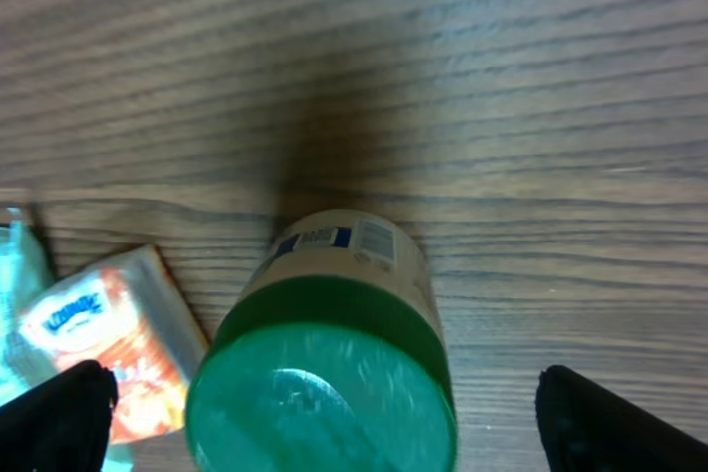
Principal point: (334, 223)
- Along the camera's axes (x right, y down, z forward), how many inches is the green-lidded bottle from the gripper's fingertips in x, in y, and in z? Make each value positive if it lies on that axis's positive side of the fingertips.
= (-0.1, 0.0, -0.1)
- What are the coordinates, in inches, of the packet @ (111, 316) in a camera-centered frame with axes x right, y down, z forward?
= (-3.2, 1.4, 6.4)
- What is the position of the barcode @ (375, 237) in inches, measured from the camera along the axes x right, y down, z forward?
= (0.5, 0.2, 5.7)
